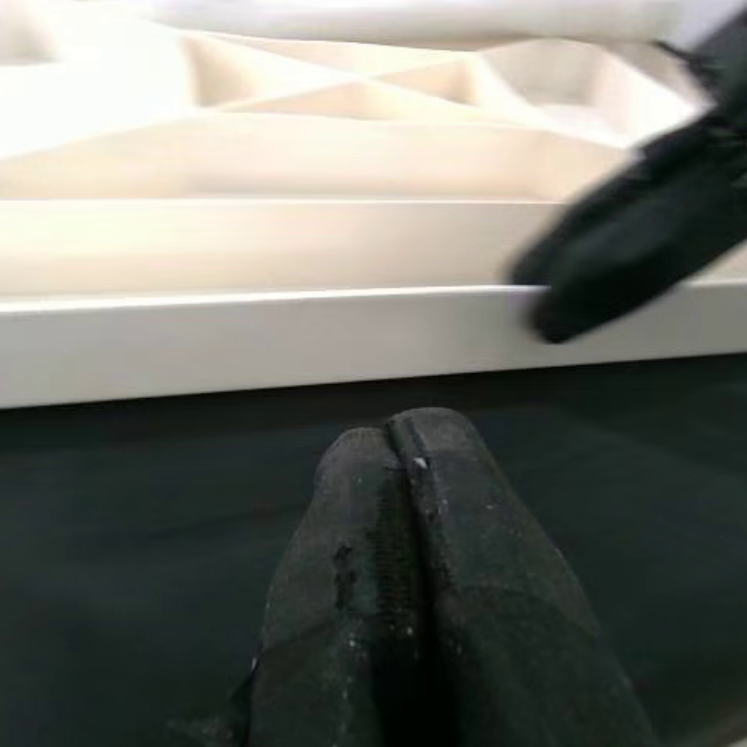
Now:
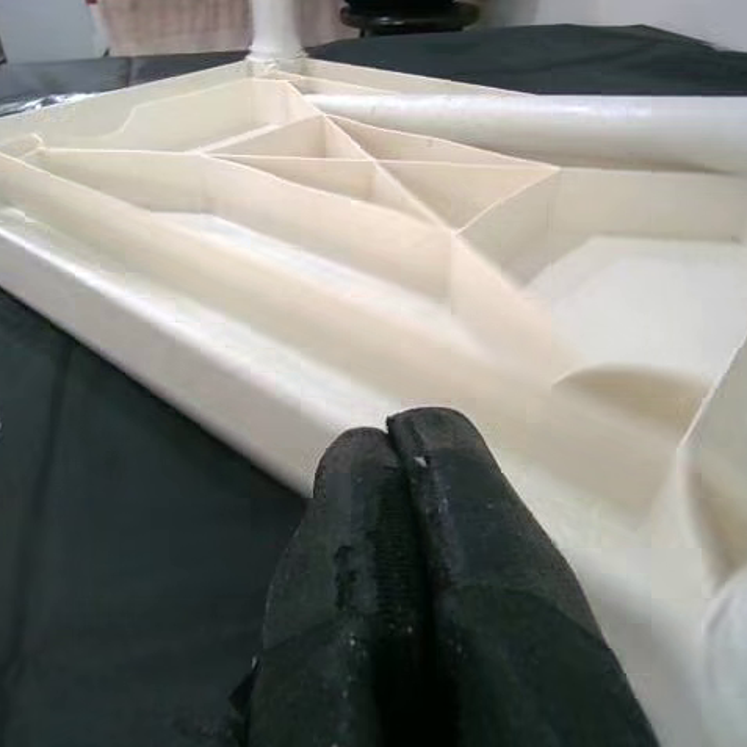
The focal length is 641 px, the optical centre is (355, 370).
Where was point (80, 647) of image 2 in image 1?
out of view
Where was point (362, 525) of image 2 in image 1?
on the gripper
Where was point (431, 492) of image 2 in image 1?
on the gripper
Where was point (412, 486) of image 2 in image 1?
on the gripper
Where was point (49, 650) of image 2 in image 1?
out of view
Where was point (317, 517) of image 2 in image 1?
on the gripper
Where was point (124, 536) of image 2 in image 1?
out of view
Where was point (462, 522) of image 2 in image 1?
on the gripper
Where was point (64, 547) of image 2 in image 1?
out of view
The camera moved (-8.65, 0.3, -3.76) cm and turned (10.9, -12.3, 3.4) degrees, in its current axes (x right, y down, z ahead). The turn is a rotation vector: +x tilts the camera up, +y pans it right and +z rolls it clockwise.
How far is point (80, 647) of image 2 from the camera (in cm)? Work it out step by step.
Match in image 1: out of view, so can't triangulate
Estimated depth ≈ 16.7 cm
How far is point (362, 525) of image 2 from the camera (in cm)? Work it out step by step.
Match in image 1: it moves with the camera, so can't triangulate
Estimated depth ≈ 6.8 cm
